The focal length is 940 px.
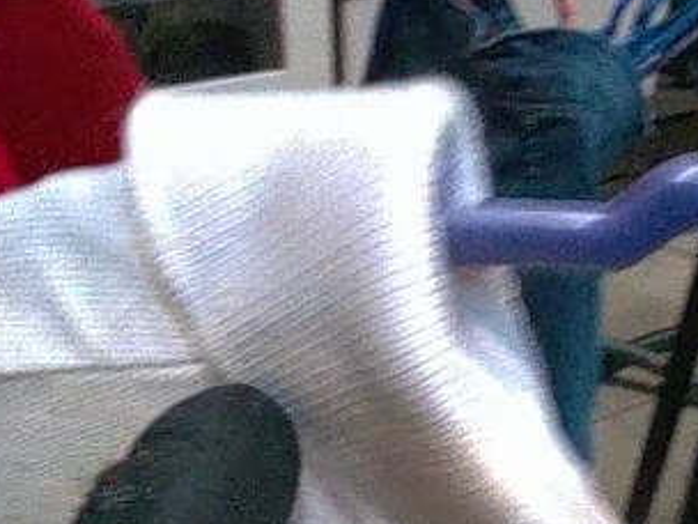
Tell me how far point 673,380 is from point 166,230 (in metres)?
0.704

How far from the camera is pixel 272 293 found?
0.101m

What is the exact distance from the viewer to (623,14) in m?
0.424

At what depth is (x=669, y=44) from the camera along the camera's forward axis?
43.0 centimetres

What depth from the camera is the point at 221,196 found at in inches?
4.17

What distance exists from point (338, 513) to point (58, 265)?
1.77 inches

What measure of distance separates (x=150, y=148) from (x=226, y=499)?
0.048m

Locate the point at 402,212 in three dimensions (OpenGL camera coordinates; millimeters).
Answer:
(5, 5, -92)

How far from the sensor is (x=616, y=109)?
0.385 meters

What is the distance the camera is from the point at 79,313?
0.115m

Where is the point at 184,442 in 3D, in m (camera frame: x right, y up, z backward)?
(-0.015, -0.016, -0.086)

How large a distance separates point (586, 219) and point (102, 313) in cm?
5.7

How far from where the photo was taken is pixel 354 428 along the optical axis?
0.330 ft

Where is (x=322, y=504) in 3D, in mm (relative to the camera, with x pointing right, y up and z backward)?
(-3, -28, -108)

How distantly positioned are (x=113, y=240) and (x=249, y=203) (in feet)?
0.067

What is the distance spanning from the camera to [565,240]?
93 mm

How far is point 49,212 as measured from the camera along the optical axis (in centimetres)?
12.0
